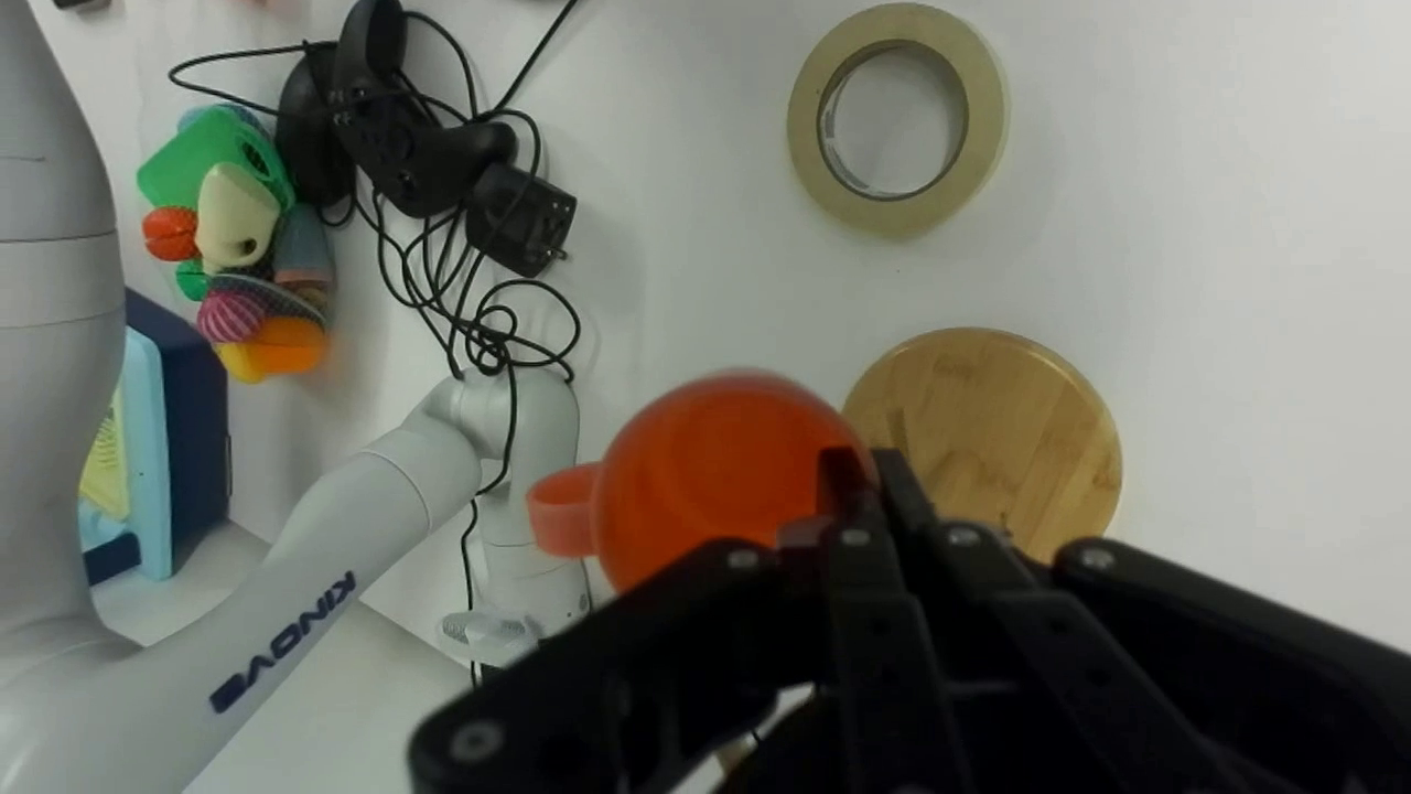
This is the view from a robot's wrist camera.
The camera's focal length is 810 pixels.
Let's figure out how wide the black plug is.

~67 mm.

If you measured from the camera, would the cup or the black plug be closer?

The cup.

